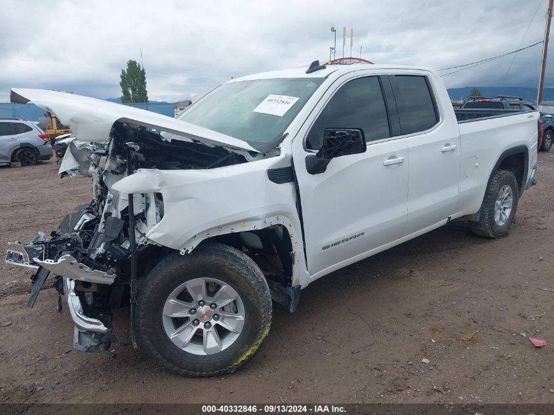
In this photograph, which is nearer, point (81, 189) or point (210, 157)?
point (210, 157)

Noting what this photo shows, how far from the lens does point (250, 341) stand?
3.06 metres

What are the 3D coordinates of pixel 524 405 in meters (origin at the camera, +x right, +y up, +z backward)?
(1.51, -1.21, -2.74)

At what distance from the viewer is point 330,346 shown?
3434 mm

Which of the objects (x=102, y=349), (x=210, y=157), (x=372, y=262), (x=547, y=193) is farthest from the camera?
(x=547, y=193)

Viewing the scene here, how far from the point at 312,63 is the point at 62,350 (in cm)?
311

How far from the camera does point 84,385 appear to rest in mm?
3000

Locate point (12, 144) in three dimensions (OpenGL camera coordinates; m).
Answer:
(-8.54, 2.03, -14.49)

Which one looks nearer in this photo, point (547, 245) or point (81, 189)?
point (547, 245)

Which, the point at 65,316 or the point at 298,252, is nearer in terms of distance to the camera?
the point at 298,252

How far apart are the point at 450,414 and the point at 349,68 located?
2.68 m

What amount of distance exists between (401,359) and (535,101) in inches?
1439

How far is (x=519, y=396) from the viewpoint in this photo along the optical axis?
2.82 metres

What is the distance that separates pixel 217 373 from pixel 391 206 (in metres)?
2.01

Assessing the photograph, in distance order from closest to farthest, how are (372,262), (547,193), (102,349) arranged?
(102,349) → (372,262) → (547,193)

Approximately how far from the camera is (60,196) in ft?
29.4

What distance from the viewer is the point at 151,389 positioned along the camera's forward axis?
2938mm

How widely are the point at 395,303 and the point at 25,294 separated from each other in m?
3.48

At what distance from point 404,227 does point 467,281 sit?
3.26 ft

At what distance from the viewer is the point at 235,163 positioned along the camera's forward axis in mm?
3232

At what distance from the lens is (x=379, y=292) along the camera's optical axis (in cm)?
431

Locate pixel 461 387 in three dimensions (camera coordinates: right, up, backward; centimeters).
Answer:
(120, -117, -292)

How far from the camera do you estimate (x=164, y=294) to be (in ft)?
9.37
